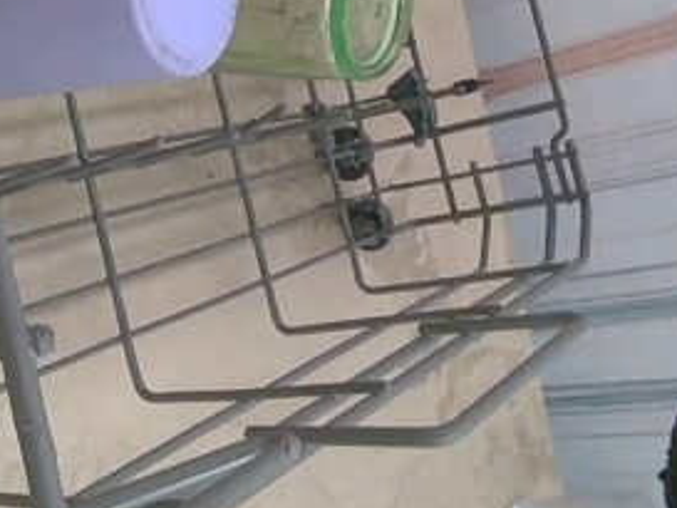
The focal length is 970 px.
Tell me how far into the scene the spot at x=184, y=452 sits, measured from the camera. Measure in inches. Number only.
19.7
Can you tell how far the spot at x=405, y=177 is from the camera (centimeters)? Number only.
73.5
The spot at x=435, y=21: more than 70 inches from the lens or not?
No.
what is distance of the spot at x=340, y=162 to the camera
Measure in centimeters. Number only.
63.8
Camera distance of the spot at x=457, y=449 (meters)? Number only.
0.734
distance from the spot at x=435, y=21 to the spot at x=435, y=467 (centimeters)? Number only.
36.2
